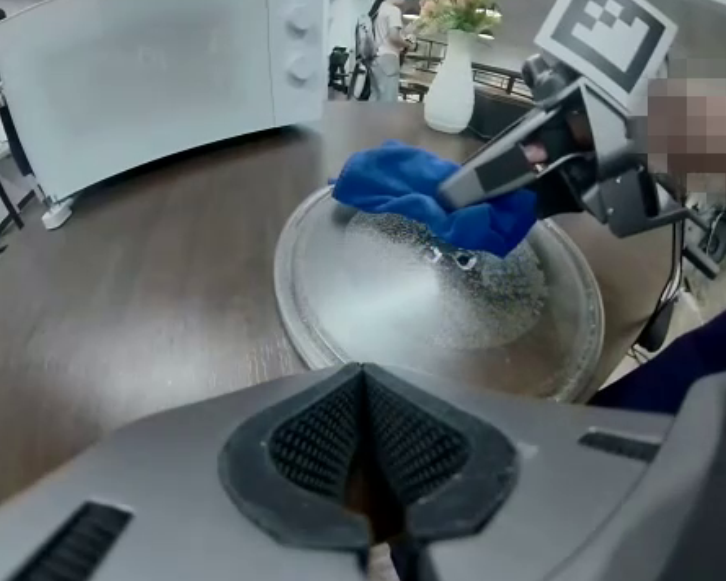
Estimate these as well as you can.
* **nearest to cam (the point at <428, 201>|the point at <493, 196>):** The point at <493, 196>.
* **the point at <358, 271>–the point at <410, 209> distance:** 67 millimetres.
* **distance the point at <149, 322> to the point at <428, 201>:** 218 millimetres.
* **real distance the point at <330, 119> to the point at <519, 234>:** 446 millimetres.
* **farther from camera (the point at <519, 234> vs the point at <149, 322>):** The point at <519, 234>.
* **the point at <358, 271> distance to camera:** 168 millimetres.
